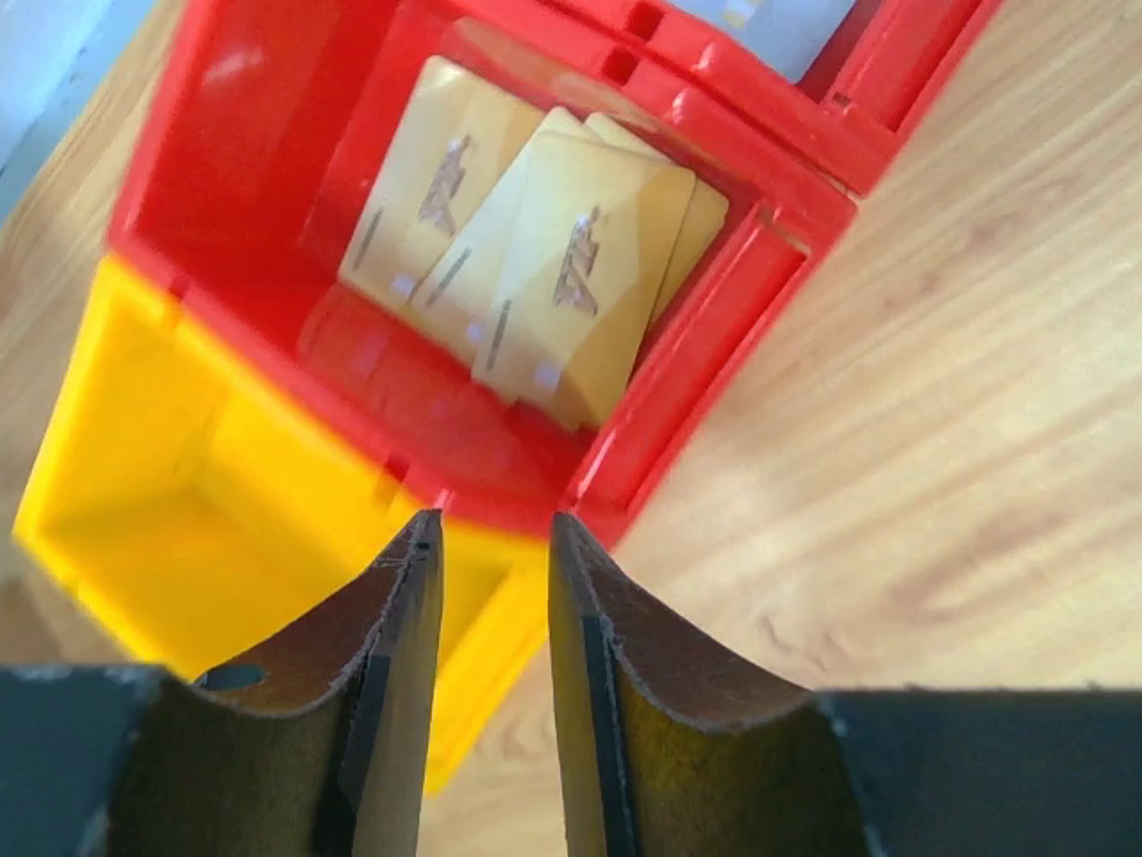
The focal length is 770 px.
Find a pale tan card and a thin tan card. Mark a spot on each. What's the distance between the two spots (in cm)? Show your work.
Pale tan card: at (463, 133), depth: about 26.1 cm
Thin tan card: at (605, 197), depth: about 24.2 cm
Difference in the image plane: about 5.4 cm
Depth difference = 26.1 - 24.2 = 1.9 cm
Distance = sqrt(difference in the image plane^2 + depth difference^2) = sqrt(5.4^2 + 1.9^2) = 5.7 cm
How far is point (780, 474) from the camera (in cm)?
24.1
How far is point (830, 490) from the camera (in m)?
0.236
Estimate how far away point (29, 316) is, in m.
0.376
